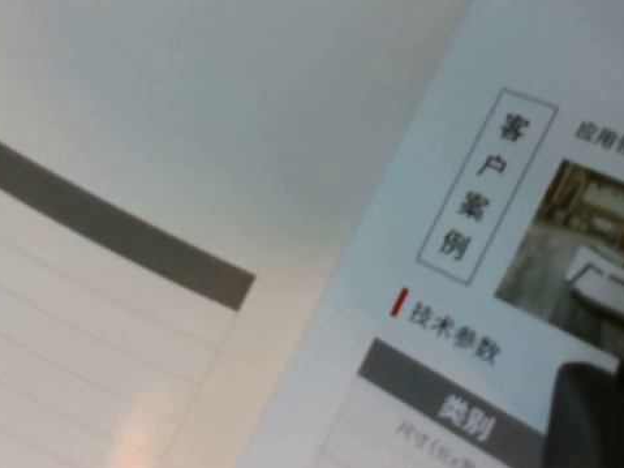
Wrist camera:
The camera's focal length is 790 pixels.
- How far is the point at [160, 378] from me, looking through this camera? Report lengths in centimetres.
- I'd estimate 15.5 cm.
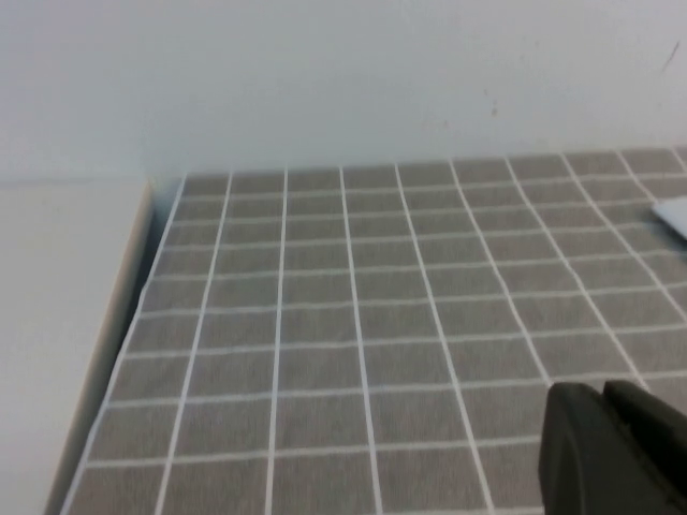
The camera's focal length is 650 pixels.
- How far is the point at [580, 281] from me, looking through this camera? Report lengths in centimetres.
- I'd estimate 43.4 cm.
